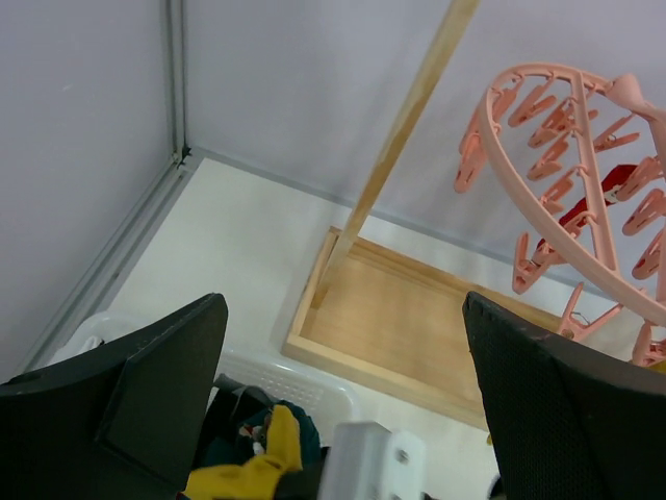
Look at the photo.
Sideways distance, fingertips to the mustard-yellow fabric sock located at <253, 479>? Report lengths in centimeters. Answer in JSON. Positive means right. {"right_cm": -6.0}
